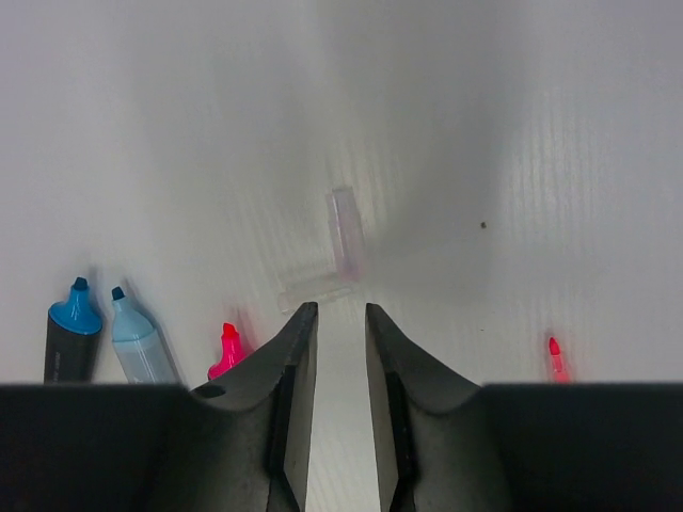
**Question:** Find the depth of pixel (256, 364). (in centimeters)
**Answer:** 9.1 cm.

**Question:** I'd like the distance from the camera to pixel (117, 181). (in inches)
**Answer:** 7.3 in.

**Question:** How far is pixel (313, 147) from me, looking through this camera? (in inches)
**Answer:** 6.1 in.

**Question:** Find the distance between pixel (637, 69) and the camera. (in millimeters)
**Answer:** 121 mm.

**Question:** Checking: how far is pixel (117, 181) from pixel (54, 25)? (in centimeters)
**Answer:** 6.5 cm.

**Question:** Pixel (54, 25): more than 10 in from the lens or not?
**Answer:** No.

